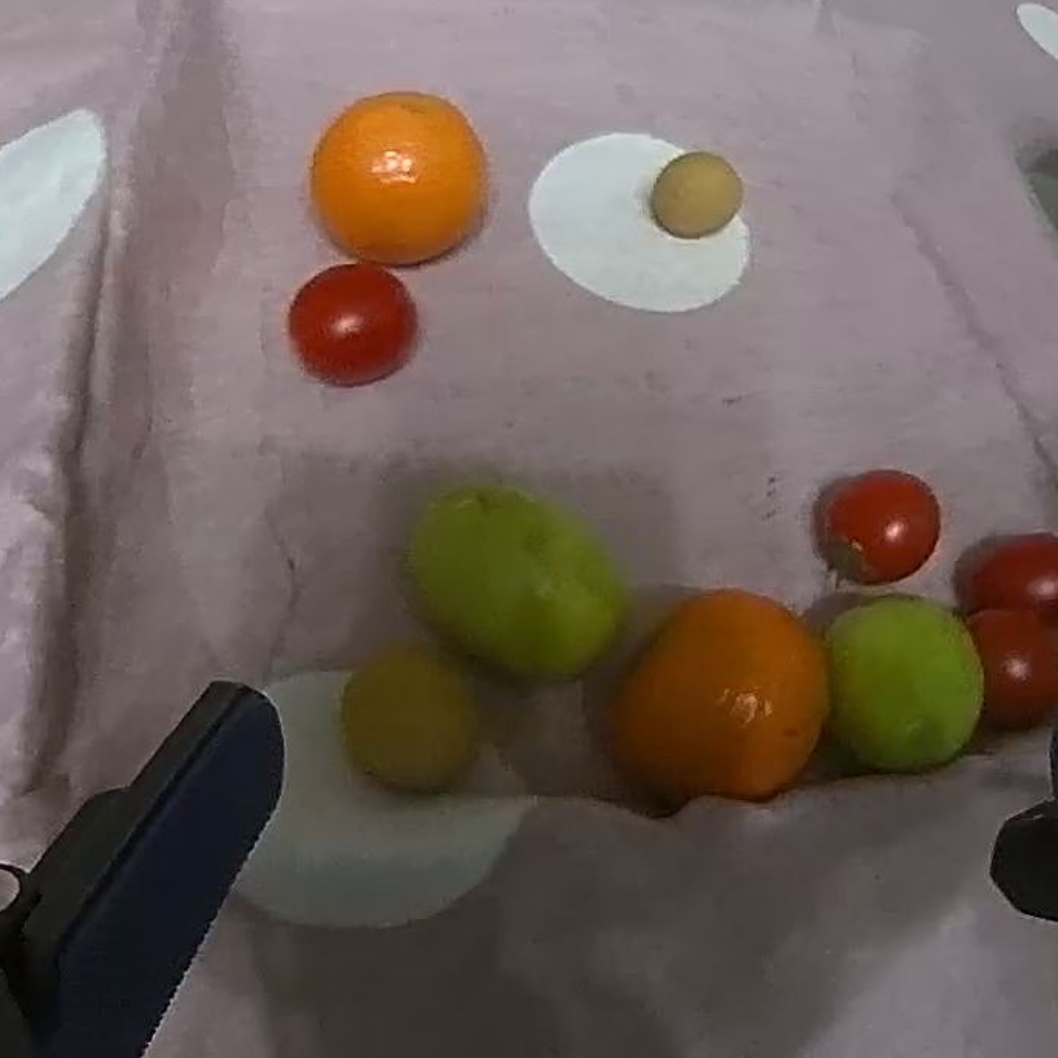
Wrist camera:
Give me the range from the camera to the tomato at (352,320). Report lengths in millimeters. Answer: 210 mm
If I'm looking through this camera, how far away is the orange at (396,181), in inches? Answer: 9 in
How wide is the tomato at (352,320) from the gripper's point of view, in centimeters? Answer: 3 cm
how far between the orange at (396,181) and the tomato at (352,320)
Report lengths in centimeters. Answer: 4 cm
